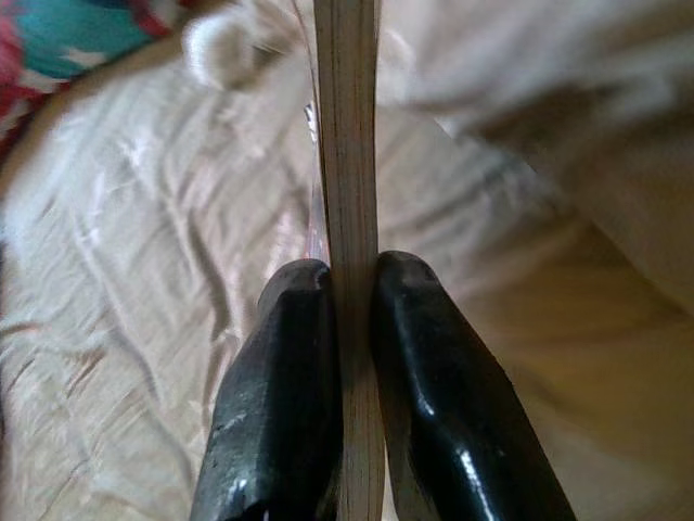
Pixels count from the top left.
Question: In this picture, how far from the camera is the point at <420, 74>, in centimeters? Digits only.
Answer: 26

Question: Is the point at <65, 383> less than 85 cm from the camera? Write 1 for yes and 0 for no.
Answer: 1

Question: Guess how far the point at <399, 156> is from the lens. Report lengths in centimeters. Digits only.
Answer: 35

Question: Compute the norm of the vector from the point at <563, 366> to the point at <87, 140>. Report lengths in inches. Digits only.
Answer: 29

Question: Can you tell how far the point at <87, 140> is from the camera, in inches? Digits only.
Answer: 27

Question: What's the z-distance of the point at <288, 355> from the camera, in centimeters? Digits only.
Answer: 6

